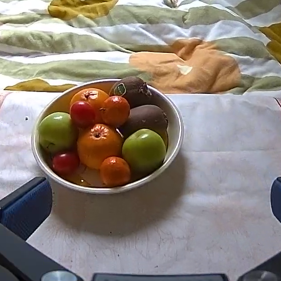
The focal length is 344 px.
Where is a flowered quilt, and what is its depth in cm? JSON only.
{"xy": [62, 33], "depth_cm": 97.4}
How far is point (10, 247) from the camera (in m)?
0.066
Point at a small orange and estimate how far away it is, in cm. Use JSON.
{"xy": [115, 171], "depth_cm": 37.9}
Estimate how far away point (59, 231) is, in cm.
36.3
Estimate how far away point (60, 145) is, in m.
0.414
